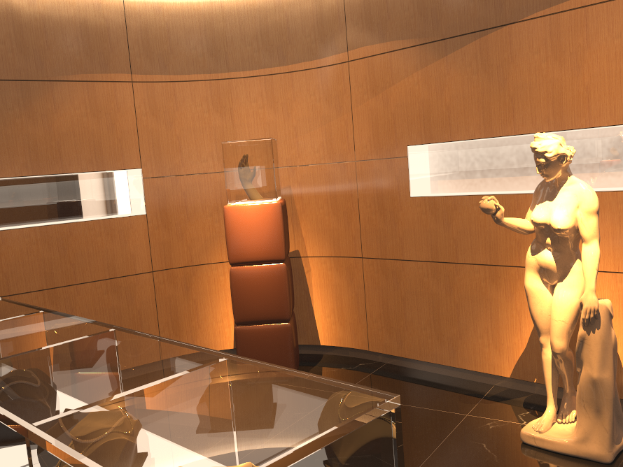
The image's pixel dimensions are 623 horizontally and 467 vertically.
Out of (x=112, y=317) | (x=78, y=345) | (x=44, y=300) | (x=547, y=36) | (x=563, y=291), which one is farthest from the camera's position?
(x=112, y=317)

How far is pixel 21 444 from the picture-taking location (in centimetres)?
140

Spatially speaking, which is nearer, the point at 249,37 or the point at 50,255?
the point at 50,255

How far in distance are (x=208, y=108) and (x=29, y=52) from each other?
4.96 ft

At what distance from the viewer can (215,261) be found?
575cm

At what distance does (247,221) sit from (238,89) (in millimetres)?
1419

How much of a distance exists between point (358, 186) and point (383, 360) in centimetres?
154

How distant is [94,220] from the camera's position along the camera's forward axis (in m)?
5.21

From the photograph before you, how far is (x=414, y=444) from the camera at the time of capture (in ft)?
12.5

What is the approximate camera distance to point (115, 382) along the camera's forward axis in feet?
5.35

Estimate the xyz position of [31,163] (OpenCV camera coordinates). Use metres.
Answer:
(-2.22, -0.55, 4.91)

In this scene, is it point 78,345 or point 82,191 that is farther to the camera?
point 82,191

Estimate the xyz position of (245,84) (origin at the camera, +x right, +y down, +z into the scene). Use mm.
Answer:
(-598, -1350, 5610)

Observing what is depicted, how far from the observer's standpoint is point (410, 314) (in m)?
5.09

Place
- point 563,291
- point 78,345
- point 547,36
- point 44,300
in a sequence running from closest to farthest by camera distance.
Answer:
point 78,345 < point 563,291 < point 547,36 < point 44,300

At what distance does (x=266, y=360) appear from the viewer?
5012 mm

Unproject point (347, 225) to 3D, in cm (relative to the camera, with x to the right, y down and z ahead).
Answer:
(32, -7, 543)

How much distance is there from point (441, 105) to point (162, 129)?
2448 mm

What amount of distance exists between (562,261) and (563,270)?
51 mm

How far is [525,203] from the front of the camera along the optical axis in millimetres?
4284

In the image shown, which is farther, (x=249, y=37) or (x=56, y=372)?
(x=249, y=37)

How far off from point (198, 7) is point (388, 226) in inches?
102

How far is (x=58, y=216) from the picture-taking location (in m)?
5.05
